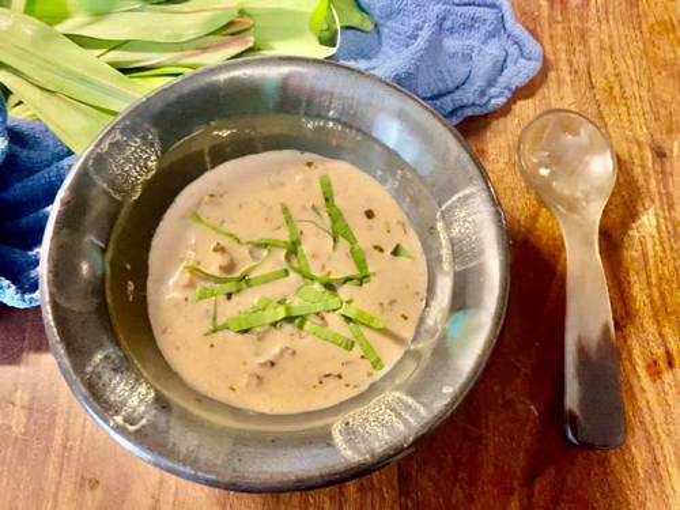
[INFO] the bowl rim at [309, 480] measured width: 178 mm
